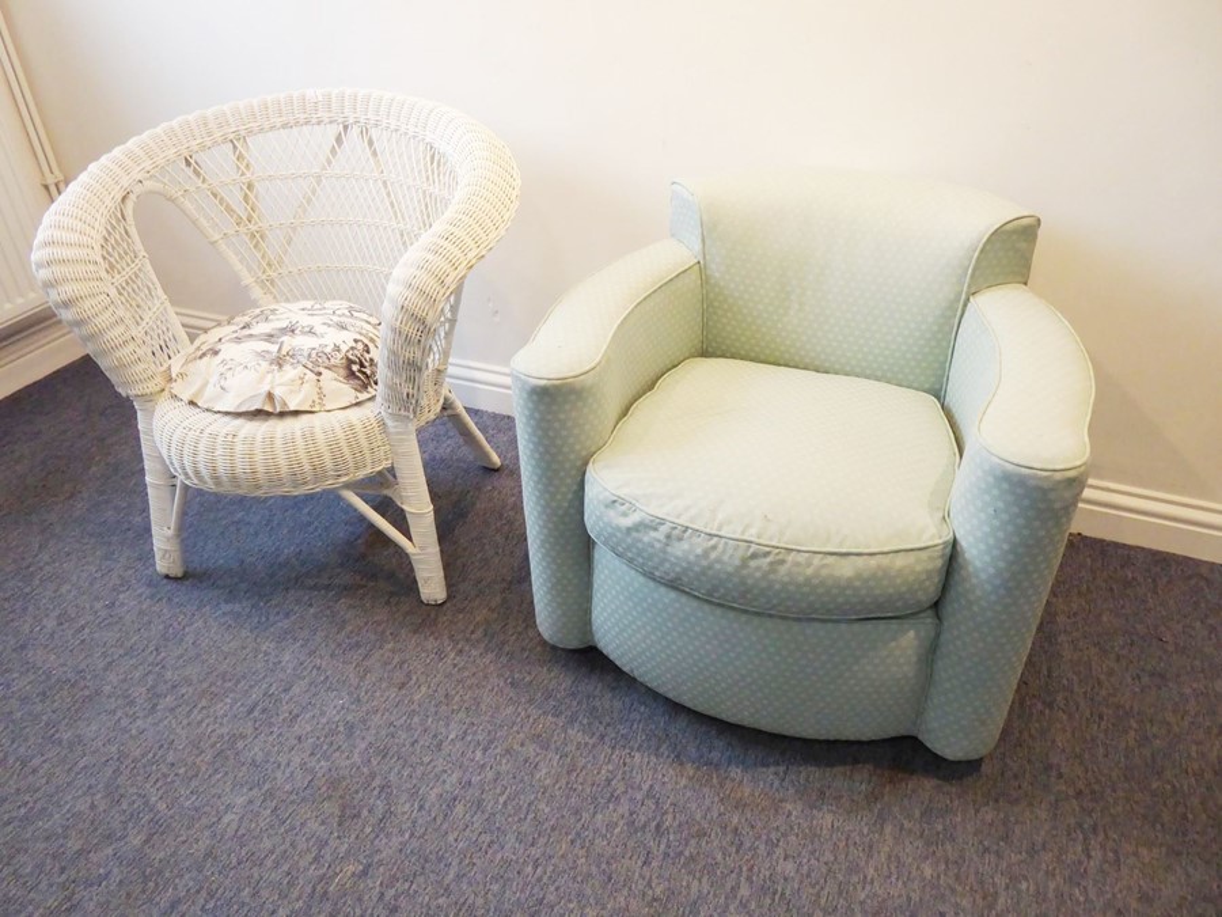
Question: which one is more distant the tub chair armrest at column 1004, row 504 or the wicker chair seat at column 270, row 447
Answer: The wicker chair seat is farther.

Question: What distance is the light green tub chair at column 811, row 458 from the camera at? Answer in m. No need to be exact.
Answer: 1.82 m from the camera.

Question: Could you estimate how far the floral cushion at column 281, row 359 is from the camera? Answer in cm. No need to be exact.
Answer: The camera is 204 cm from the floral cushion at column 281, row 359.

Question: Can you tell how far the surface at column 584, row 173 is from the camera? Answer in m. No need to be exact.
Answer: Somewhere near 2.34 m.

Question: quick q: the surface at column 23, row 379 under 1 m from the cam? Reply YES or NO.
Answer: NO

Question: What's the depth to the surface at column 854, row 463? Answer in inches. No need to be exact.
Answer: Looks like 71 in.

